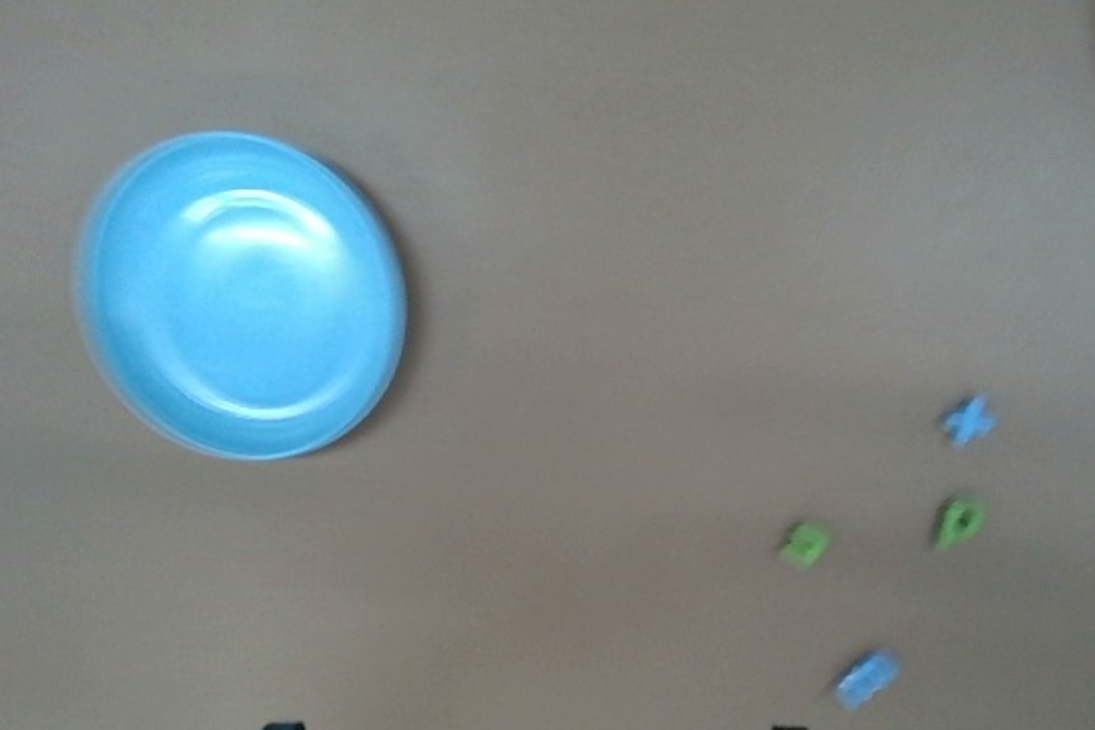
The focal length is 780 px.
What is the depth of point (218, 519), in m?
0.546
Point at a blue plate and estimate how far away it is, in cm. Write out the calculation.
Position in the image: (240, 293)
Edge pixels: (77, 296), (406, 296)
Size in the image = 406 − 77 = 329 px
Actual size ≈ 20.8 cm
Depth = focal length × actual size / size in the image = 780 × 20.8 / 329 = 49.3 cm
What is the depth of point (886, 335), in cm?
50.3
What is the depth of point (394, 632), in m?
0.566
